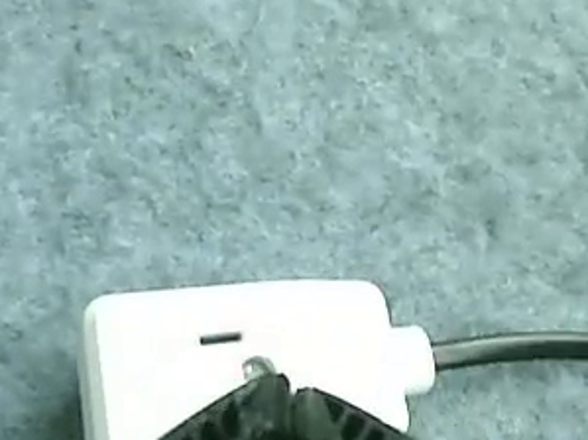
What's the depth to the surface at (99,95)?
about 174 mm
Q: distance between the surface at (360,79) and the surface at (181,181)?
about 44 mm
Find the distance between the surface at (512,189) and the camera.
about 177 mm
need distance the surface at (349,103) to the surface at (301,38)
about 17 mm
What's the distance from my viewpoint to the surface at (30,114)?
about 171 mm
